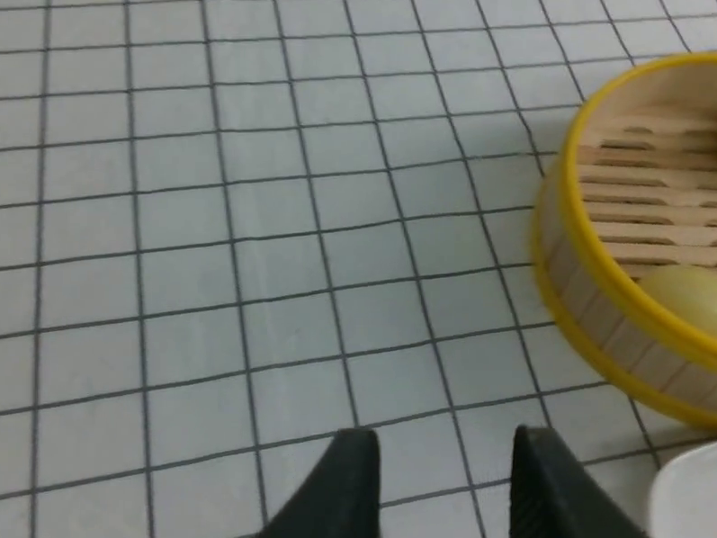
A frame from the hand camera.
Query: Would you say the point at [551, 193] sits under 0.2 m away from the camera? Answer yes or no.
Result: no
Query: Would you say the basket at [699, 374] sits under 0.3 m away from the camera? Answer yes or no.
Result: no
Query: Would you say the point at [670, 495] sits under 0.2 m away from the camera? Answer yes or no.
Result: no
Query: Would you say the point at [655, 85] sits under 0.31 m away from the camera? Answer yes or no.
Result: no
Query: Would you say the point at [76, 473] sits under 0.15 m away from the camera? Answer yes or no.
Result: no
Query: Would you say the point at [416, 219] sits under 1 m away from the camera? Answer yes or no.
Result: yes
